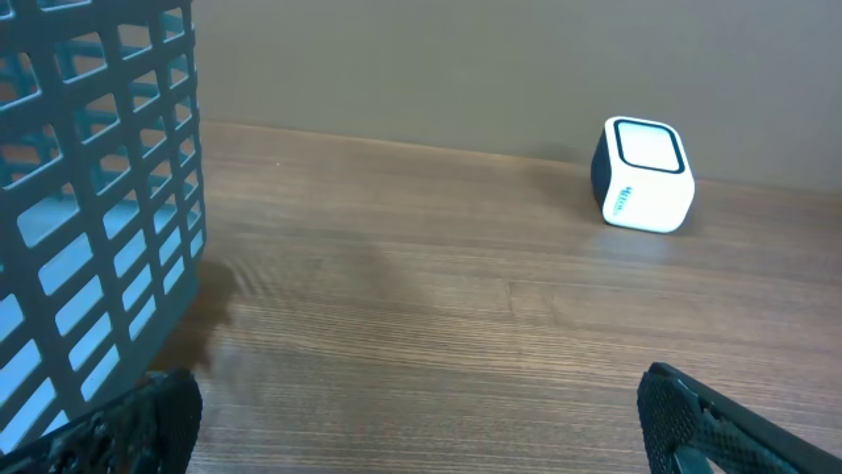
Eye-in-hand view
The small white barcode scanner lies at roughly 44.7 cm from the camera.
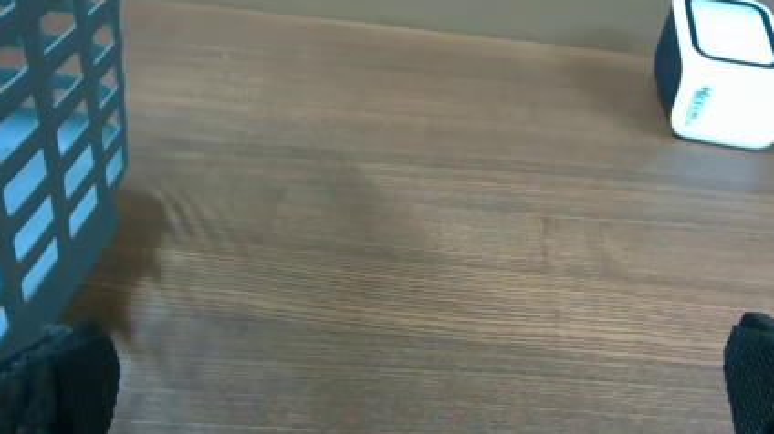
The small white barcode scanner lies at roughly 45.2 cm from the camera.
